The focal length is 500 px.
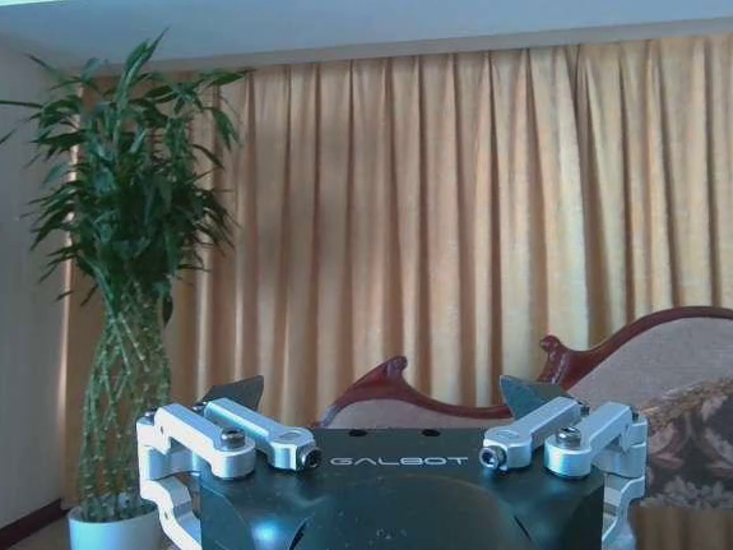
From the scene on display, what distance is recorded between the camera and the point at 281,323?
8.318ft

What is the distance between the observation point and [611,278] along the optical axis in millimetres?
2349

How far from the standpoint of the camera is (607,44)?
2.424 m

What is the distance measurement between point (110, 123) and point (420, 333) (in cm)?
160.3

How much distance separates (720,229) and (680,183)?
27.4cm

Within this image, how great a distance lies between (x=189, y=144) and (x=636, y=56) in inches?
84.05

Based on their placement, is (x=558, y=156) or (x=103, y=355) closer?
(x=103, y=355)

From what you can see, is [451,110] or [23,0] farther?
[451,110]

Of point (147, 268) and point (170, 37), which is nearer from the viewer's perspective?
point (147, 268)

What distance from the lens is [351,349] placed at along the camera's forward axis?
249.5cm

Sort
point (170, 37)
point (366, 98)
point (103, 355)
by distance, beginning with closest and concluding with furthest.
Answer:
point (103, 355)
point (170, 37)
point (366, 98)

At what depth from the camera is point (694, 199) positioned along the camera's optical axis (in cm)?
233.7

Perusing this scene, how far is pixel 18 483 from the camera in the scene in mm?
2327

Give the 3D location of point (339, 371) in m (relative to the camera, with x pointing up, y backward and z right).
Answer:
(-0.478, -2.484, -0.134)

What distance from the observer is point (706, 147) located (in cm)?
234.6

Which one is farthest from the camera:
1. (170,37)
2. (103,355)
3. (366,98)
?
(366,98)

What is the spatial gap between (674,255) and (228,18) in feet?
7.371

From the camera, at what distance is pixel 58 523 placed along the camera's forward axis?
2.442 m

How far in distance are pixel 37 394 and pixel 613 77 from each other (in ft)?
10.544

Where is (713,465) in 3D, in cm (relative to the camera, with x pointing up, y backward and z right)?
(-54.4, -145.1, 99.2)

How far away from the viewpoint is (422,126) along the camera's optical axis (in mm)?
2503

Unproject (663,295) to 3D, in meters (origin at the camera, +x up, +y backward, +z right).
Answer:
(-0.094, -2.323, 1.366)

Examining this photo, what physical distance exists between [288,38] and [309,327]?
135.7 cm
